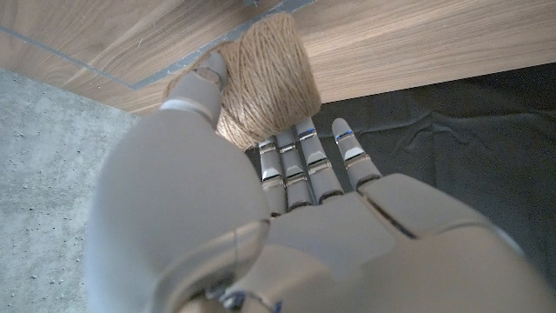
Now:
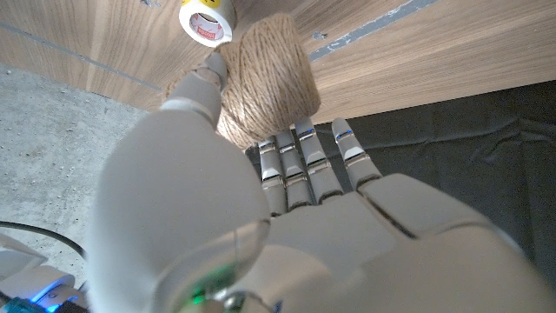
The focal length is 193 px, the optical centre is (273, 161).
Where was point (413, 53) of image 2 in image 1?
[348, 37]
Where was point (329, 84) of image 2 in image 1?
hidden
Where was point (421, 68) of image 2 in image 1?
[355, 55]
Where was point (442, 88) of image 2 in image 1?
[374, 80]
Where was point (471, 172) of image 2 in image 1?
[395, 160]
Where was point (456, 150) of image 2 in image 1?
[384, 140]
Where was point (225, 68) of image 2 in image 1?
moved
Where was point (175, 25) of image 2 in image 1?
out of view
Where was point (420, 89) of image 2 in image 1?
[355, 80]
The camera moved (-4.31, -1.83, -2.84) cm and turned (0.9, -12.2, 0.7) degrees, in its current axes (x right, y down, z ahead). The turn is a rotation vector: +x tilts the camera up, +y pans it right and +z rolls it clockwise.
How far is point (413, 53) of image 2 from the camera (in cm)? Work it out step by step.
Match in image 1: (348, 37)
Lens distortion: small, but non-square pixels can throw off triangulation
Estimated depth ≈ 29.0 cm
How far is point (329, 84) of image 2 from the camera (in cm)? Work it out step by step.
Match in image 1: hidden, so can't triangulate
Estimated depth ≈ 39.1 cm
